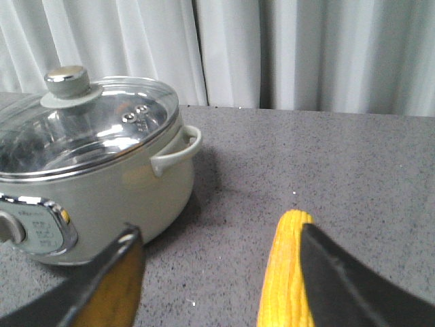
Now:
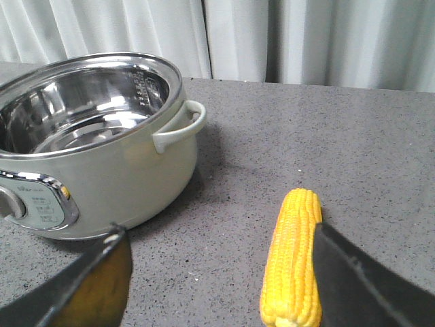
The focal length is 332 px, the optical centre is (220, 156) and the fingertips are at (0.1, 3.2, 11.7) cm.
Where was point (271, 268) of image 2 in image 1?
[267, 290]
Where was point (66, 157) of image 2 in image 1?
[66, 181]
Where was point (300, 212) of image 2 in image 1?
[294, 233]
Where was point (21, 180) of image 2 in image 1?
[22, 204]
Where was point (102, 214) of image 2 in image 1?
[101, 238]
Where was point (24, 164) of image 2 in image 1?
[24, 188]
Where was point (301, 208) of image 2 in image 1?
[296, 229]
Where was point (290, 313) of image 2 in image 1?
out of view
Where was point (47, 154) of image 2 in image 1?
[48, 178]
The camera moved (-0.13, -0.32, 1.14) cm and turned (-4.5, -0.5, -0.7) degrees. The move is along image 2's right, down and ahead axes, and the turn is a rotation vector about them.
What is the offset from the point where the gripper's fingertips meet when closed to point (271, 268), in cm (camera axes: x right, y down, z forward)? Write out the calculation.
Match in image 1: (267, 290)
Lens distortion: small
Corrected for the turn = (267, 290) rotated by (4.5, 0.5, 0.7) degrees = (267, 261)
Parallax in y = 261 - 268 = -7 px, too small to triangulate
Estimated depth ~ 29.0 cm
Right of the camera = (x - centre x) * depth / focal length = (271 - 220) * 29.0 / 332 = 4.5 cm
Down from the camera = (y - centre y) * depth / focal length = (268 - 156) * 29.0 / 332 = 9.8 cm
From the fingertips = (right, down, depth) - fingertips = (4.5, 9.8, 29.0) - (0.1, 3.2, 11.7) = (4.4, 6.6, 17.3) cm
Would closing now pinch that exact spot? no
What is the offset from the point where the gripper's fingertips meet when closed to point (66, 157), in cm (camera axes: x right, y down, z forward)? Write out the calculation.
Match in image 1: (66, 181)
Lens distortion: small
Corrected for the turn = (66, 181) rotated by (4.5, 0.5, 0.7) degrees = (70, 153)
Parallax in x = 70 - 66 = 4 px, too small to triangulate
Estimated depth ~ 29.7 cm
Right of the camera = (x - centre x) * depth / focal length = (66 - 220) * 29.7 / 332 = -13.8 cm
Down from the camera = (y - centre y) * depth / focal length = (157 - 156) * 29.7 / 332 = 0.1 cm
From the fingertips = (right, down, depth) - fingertips = (-13.8, 0.1, 29.7) - (0.1, 3.2, 11.7) = (-13.9, -3.1, 18.0) cm
Would closing now pinch that exact spot? no
